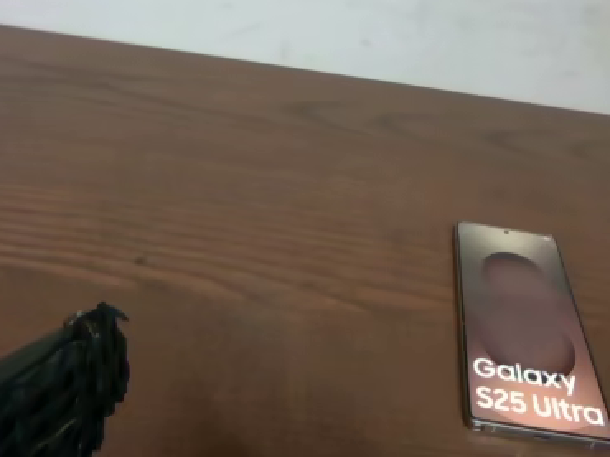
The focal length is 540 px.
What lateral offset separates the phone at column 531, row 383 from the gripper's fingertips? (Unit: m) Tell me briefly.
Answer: Just about 0.086 m to the right.
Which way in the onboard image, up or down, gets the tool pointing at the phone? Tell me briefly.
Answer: Needs to go down.
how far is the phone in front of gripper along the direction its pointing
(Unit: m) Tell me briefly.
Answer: 0.141 m or so.
